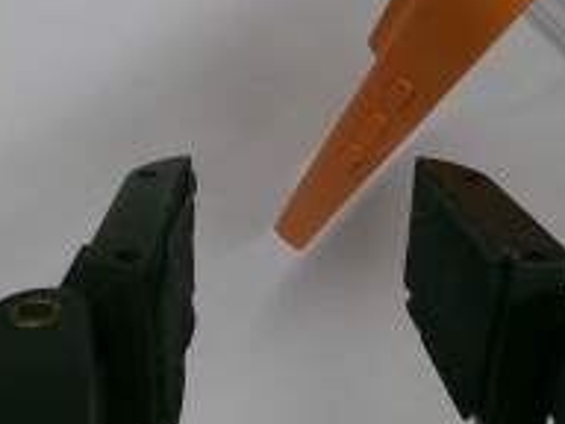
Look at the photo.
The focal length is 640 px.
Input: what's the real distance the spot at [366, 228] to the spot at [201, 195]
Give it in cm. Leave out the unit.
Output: 7
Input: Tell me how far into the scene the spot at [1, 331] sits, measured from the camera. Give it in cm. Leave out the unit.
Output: 7
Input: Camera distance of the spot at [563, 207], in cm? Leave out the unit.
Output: 27
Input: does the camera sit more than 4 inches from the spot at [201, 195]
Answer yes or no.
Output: Yes
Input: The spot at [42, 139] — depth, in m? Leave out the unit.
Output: 0.24
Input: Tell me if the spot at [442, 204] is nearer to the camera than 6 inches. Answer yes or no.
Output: Yes
